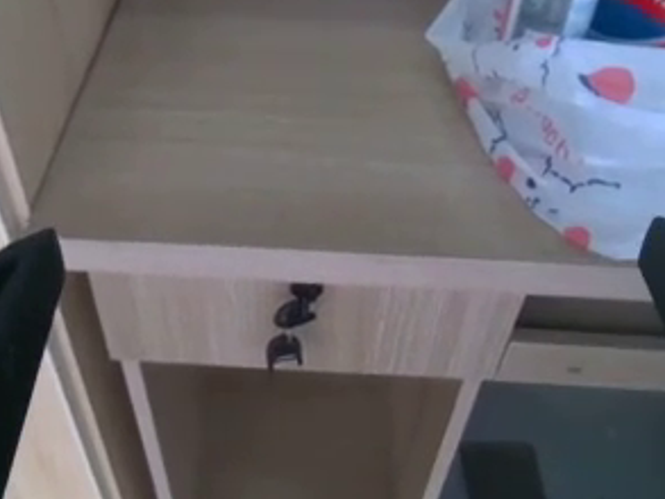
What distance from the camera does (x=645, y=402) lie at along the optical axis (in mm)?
1236

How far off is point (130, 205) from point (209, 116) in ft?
0.338

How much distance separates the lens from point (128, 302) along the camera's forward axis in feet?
1.682

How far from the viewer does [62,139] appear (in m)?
0.514

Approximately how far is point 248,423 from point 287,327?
54.9 centimetres

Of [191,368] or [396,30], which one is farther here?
[191,368]

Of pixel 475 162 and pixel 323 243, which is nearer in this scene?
pixel 323 243

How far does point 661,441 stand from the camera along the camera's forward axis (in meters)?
1.184

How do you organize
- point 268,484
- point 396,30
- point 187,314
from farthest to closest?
1. point 268,484
2. point 396,30
3. point 187,314

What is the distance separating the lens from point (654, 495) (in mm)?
1128

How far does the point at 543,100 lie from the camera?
45.8 centimetres

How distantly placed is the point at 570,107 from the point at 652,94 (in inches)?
1.70

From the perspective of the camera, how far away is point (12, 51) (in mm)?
426

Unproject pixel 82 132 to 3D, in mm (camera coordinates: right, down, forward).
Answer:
(-176, -82, 519)

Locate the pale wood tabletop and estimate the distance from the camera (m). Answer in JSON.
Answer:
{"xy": [234, 132], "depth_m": 0.530}

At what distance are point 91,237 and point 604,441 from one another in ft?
3.179

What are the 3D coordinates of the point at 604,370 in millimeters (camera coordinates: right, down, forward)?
(201, 91, 567)

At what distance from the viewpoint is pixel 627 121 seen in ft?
1.398
